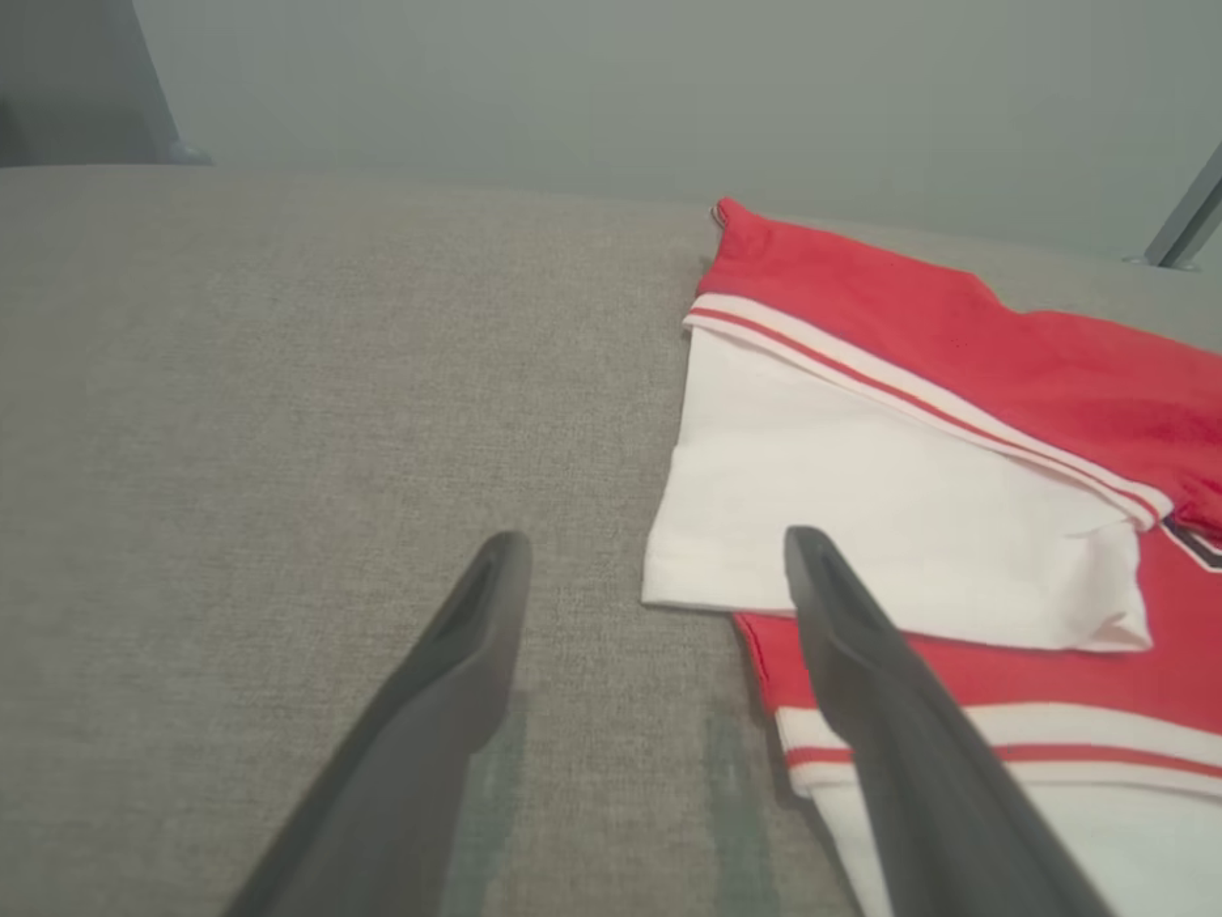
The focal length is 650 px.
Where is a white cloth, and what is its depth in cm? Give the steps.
Pixel: (989, 547)
Endpoints: (671, 465), (1130, 519)
Apparent size = √((1130 - 671)² + (519 - 465)²) = 462 px
Real size ≈ 12.9 cm
Depth = focal length × real size / apparent size = 650 × 12.9 / 462 = 18.1 cm
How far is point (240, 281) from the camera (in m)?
0.23
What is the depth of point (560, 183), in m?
0.60
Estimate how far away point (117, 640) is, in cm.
13.8
